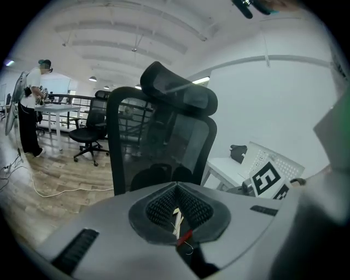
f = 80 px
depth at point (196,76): 1.725 m.
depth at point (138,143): 0.268 m.
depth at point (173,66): 3.094 m.
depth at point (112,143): 0.222 m.
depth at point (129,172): 0.256 m.
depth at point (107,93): 1.124 m.
